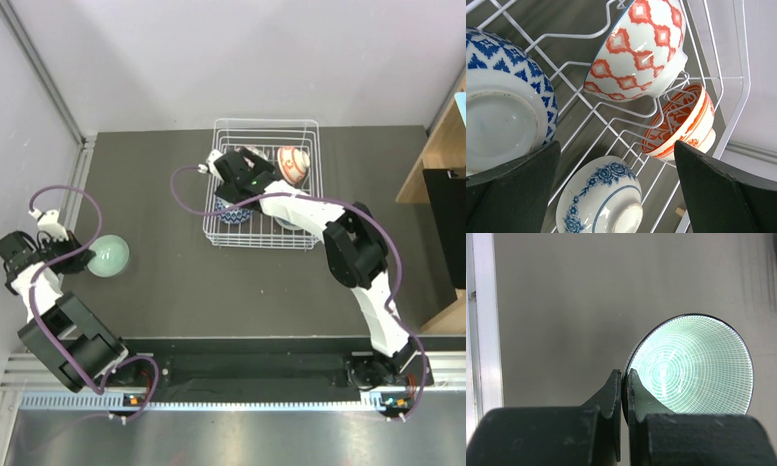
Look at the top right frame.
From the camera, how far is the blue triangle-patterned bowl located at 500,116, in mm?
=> ~106 mm
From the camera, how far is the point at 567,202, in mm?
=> ~203 mm
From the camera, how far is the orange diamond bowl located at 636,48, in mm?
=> ~127 mm
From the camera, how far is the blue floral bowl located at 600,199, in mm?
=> ~198 mm
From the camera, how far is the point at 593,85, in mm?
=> ~151 mm
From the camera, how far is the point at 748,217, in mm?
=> ~65 mm
